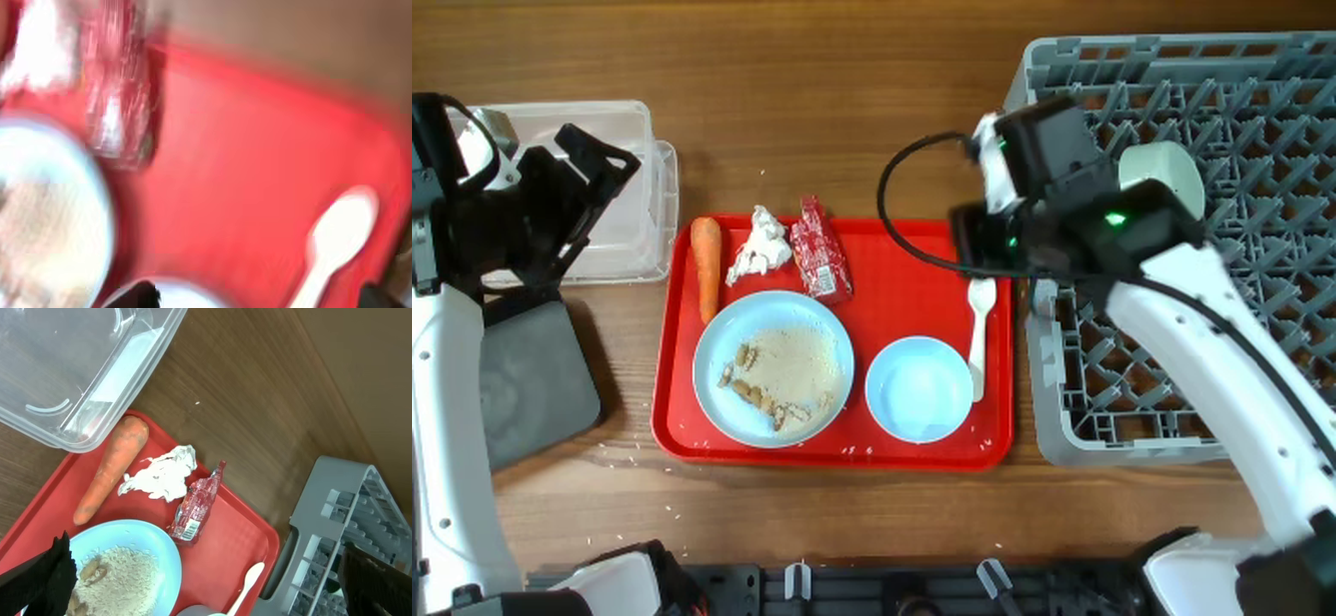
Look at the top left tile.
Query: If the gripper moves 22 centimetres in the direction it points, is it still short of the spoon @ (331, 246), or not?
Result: No.
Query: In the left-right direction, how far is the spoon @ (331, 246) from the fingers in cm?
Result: 5.4 to the right
